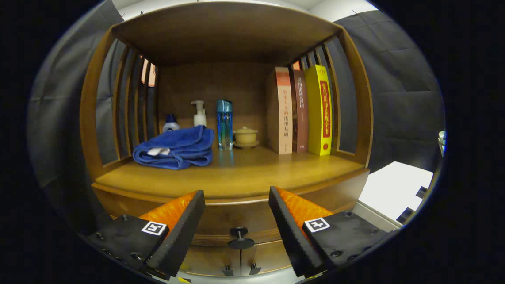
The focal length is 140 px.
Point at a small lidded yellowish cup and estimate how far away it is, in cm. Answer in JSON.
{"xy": [246, 136], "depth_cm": 45.8}
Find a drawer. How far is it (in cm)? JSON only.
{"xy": [236, 221], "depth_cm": 16.6}
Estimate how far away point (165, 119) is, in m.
0.51
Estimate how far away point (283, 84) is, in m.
0.37
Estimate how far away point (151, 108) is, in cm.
45.5
